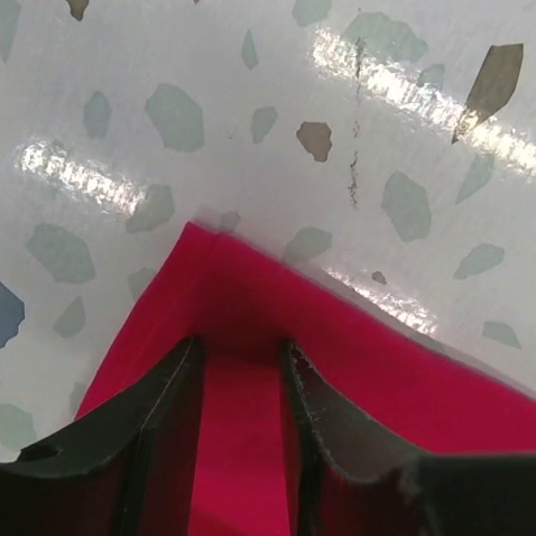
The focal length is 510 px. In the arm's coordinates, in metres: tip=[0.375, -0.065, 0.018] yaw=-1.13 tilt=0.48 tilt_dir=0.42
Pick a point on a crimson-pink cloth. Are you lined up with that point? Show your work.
Crimson-pink cloth: at (217, 290)
Spot straight below the gripper: (240, 342)
Error right in the image ≈ -0.006 m
Error up in the image ≈ 0.017 m
Image right, in the arm's axes = (cos(yaw), sin(yaw)) = (cos(-1.13), sin(-1.13)) = (0.427, -0.904)
Image up, in the arm's axes = (-sin(yaw), cos(yaw)) = (0.904, 0.427)
Move = error right × image right + error up × image up = -0.006 × (0.427, -0.904) + 0.017 × (0.904, 0.427) = (0.013, 0.013) m
Target = tip + move = (0.375, -0.065) + (0.013, 0.013) = (0.388, -0.052) m
Length of the move = √(0.013² + 0.013²) = 0.018 m
Lined up (within 0.02 m)? 0.018 < 0.02, so yes
